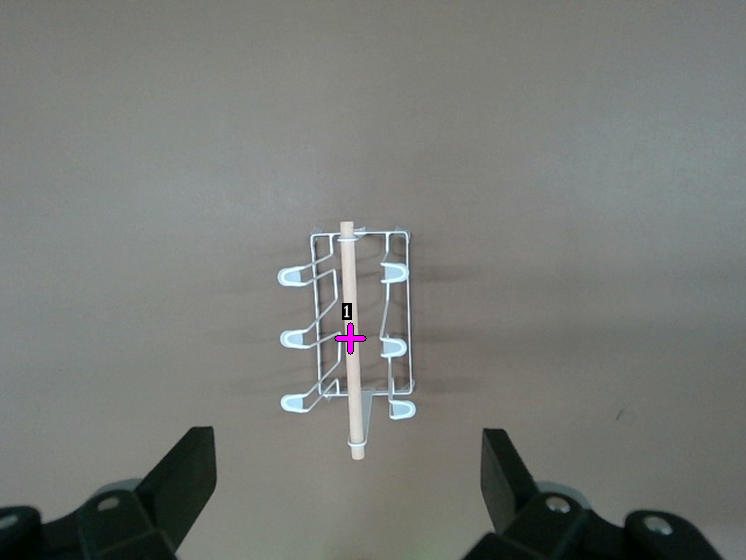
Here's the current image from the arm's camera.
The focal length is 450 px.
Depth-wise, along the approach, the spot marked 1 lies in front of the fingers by 29.3 cm.
